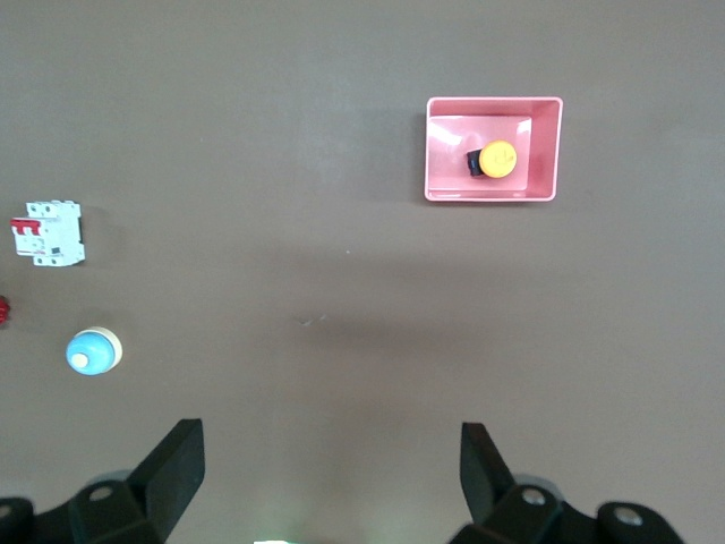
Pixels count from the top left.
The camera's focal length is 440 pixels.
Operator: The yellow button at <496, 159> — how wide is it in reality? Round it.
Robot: 4 cm.
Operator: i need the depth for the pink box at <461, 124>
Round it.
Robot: 54 cm.
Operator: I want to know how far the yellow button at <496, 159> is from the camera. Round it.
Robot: 46 cm.
